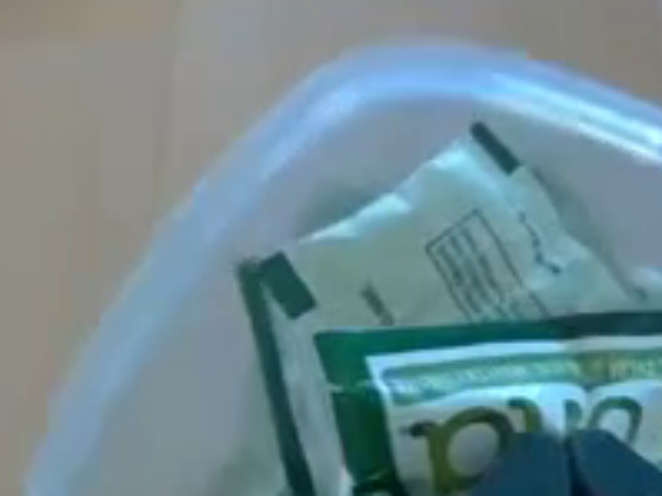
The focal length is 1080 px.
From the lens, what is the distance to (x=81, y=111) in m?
0.21

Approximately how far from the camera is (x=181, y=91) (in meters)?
0.21

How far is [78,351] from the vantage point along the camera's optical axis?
0.18 m

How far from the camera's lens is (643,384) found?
113mm

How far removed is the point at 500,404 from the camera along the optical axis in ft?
0.36

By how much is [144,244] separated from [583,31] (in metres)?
0.09

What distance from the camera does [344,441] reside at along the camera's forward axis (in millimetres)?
112

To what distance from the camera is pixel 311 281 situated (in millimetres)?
124

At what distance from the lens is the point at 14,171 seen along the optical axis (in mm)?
201

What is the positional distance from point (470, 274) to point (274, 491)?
34 mm

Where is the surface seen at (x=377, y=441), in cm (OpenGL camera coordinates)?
(0.5, -2.0, -11.0)

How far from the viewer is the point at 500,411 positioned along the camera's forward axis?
0.360 ft

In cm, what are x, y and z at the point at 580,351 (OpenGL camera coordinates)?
(2.7, -1.1, -11.5)

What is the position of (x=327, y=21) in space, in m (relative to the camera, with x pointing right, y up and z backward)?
(0.000, 0.044, -0.214)

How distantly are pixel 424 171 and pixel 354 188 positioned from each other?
1.3 cm
